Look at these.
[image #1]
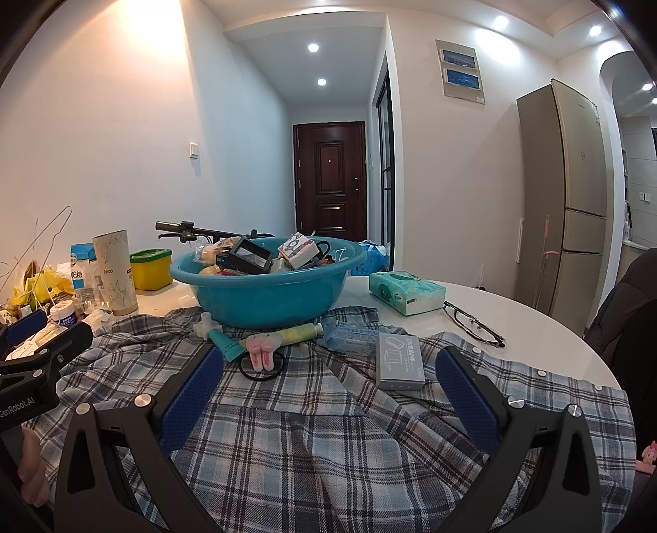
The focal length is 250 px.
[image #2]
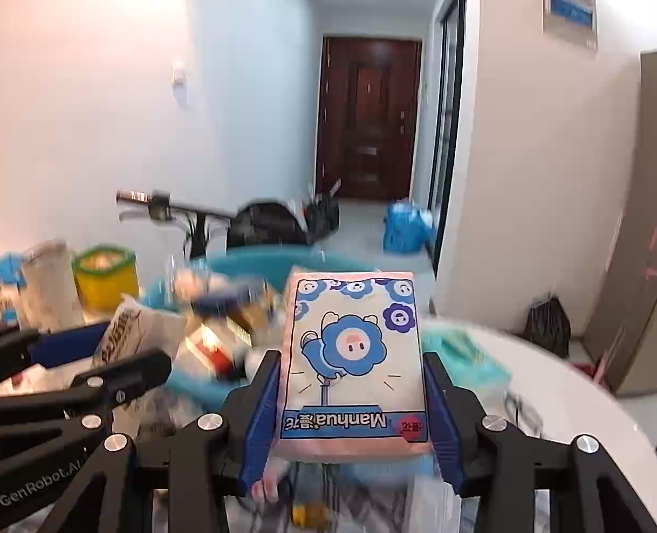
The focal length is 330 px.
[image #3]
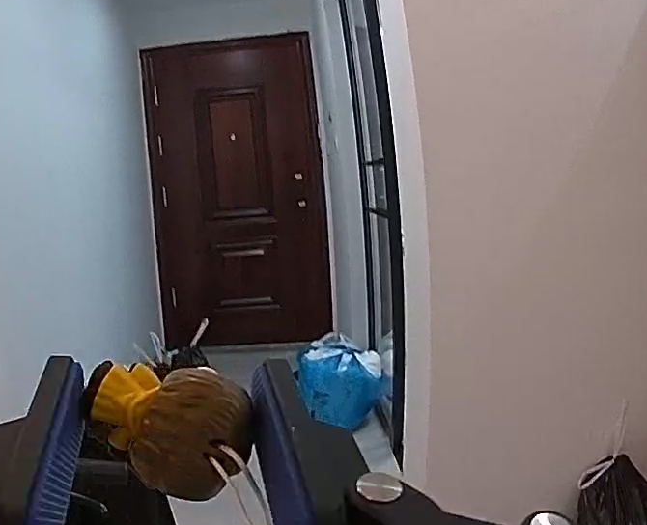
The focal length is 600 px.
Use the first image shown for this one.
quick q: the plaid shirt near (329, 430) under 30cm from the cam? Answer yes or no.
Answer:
Yes.
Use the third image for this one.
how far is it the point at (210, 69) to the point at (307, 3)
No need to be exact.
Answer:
83cm.
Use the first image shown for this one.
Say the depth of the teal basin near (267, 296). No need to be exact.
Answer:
31cm.
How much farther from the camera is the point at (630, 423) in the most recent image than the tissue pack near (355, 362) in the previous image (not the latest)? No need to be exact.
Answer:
145cm.
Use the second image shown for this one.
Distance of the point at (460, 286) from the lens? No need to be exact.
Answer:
155cm.
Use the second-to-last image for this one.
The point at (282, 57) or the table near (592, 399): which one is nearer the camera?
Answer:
The table near (592, 399).
